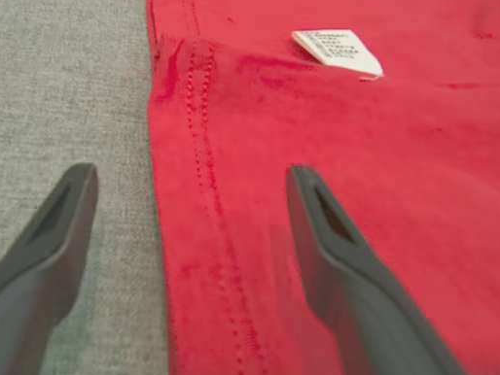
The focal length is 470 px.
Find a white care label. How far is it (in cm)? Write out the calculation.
Location: (330, 45)
Endpoints: (293, 37), (374, 55)
Span in pixels = sqrt((374 - 293)^2 + (55 - 37)^2) = 83 px
Real span ≈ 3.0 cm
Distance from the camera = focal length * real span / span in pixels = 470 * 3.0 / 83 = 17.0 cm
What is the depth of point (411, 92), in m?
0.160
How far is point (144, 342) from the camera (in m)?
0.104
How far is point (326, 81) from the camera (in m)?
0.157
